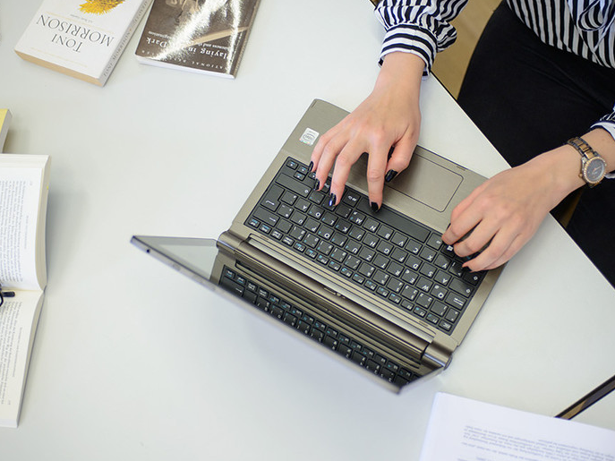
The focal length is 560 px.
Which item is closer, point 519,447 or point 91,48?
point 519,447

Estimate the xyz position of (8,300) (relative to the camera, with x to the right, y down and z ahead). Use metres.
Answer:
(-0.40, 0.09, 0.74)

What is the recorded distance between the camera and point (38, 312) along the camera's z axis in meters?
0.73

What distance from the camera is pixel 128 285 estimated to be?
0.73 meters

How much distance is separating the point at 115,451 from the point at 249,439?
6.4 inches

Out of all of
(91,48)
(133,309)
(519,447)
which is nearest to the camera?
(519,447)

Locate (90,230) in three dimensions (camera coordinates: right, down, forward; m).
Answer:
(-0.30, 0.00, 0.77)

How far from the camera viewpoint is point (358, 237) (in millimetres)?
676

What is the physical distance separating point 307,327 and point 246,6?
52 cm

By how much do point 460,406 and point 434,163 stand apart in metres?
0.30

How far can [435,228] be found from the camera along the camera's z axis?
0.68 metres

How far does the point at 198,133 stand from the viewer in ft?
2.67

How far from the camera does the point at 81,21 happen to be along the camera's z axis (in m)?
0.88

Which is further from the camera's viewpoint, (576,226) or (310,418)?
(576,226)

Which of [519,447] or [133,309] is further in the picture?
[133,309]

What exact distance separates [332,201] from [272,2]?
403 millimetres

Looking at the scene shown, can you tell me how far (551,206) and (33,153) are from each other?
2.42ft

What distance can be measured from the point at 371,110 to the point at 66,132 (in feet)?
1.51

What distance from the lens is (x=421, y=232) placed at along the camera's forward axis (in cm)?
68

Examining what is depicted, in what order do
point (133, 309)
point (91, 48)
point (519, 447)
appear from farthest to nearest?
point (91, 48)
point (133, 309)
point (519, 447)

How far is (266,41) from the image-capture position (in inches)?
34.1

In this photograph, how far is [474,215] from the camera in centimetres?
66

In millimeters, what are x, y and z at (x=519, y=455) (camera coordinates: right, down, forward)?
(232, 246, 609)
